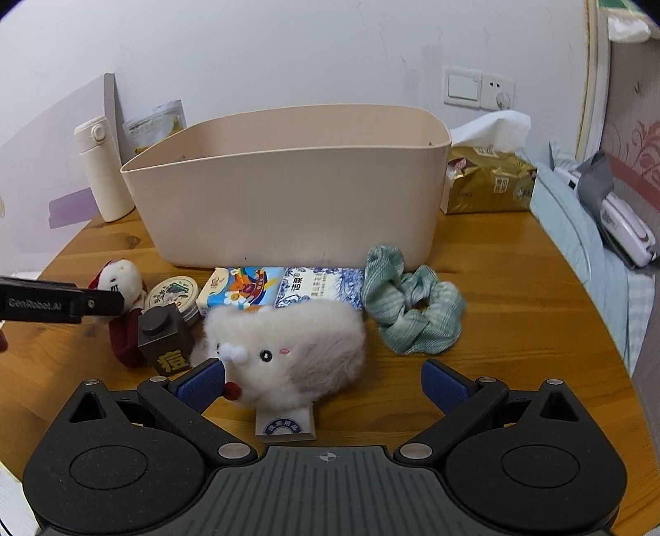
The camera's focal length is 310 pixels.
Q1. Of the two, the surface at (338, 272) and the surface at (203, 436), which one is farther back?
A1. The surface at (338, 272)

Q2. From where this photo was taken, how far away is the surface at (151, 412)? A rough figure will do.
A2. 0.07 meters

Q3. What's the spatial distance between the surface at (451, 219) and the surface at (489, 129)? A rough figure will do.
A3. 0.13 meters

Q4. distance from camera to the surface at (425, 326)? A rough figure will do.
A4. 0.20 meters

